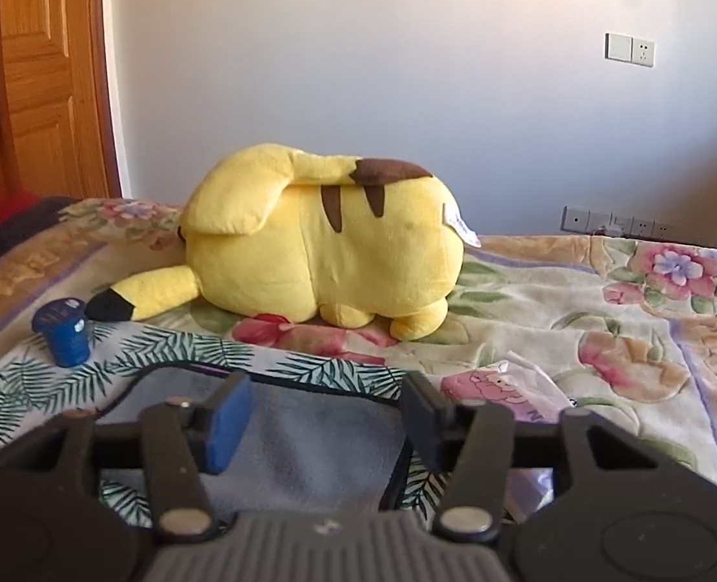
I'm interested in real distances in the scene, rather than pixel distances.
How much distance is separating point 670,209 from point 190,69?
1.805m

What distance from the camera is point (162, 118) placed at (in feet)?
5.532

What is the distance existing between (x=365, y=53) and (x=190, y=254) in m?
1.101

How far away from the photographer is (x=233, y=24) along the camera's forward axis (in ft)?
4.764

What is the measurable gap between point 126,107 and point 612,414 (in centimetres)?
195.3

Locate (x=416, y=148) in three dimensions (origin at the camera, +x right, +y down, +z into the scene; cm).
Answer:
(19.7, -47.1, 153.5)

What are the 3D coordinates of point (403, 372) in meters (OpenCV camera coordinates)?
(0.049, 0.089, 0.521)

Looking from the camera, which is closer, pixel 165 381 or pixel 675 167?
pixel 165 381

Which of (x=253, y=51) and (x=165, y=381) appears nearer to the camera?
(x=165, y=381)

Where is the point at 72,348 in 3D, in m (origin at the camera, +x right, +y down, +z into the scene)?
(-0.331, 0.071, 0.483)

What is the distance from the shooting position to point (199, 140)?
1.703 meters

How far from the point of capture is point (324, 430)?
0.427 m

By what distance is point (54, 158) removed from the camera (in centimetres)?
143.0

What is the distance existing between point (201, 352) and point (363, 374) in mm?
192

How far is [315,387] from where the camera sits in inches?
19.37

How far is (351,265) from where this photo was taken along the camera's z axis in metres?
0.597

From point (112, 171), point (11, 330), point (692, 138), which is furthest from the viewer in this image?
point (112, 171)

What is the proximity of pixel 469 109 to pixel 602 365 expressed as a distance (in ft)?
3.639

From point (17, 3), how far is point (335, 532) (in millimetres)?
1790

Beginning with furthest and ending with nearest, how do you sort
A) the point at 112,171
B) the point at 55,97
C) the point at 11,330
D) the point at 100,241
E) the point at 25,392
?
1. the point at 112,171
2. the point at 55,97
3. the point at 100,241
4. the point at 11,330
5. the point at 25,392

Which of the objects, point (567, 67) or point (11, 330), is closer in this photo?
point (11, 330)

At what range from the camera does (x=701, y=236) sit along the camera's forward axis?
1387 millimetres

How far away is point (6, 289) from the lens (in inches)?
24.22
